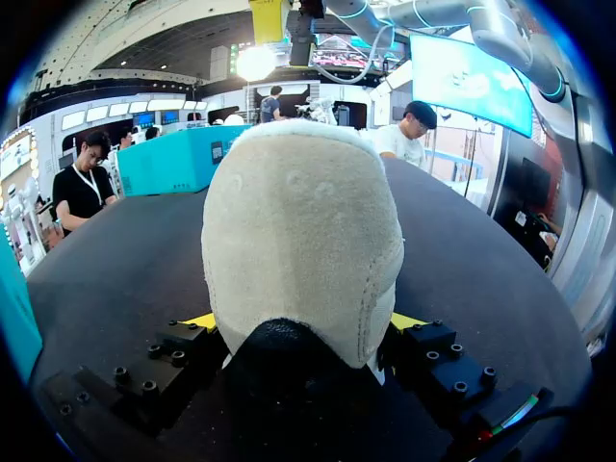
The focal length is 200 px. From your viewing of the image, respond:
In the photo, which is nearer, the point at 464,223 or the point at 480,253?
the point at 480,253

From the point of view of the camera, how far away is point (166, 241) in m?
0.22

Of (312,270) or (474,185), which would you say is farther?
(474,185)

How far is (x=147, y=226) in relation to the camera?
0.26m

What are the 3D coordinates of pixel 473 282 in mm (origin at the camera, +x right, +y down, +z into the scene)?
(176, 50, 158)

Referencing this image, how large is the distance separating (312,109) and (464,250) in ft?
10.98

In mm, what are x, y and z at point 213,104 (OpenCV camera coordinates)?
(-3012, -4254, 5101)

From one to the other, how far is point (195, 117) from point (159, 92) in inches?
66.76

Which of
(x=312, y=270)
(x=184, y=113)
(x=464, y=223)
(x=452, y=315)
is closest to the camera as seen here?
(x=312, y=270)

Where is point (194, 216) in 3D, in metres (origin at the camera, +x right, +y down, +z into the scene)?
(-0.175, -0.031, 0.286)

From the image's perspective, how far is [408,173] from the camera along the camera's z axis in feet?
1.92

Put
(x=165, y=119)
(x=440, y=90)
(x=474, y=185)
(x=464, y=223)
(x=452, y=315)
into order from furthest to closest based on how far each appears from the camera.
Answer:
1. (x=165, y=119)
2. (x=474, y=185)
3. (x=440, y=90)
4. (x=464, y=223)
5. (x=452, y=315)

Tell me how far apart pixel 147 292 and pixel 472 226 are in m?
0.46

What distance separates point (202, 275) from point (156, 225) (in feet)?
0.56

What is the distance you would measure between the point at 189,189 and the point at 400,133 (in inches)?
53.49

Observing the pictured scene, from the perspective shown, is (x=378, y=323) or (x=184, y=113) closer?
(x=378, y=323)

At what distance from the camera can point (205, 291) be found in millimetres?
155

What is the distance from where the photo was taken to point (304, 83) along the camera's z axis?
16.133 feet

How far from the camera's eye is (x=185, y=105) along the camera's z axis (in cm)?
485.4

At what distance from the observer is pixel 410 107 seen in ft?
3.35

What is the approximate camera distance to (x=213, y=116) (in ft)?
15.79

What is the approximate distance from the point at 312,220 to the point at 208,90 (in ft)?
24.37

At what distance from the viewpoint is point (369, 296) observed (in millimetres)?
56
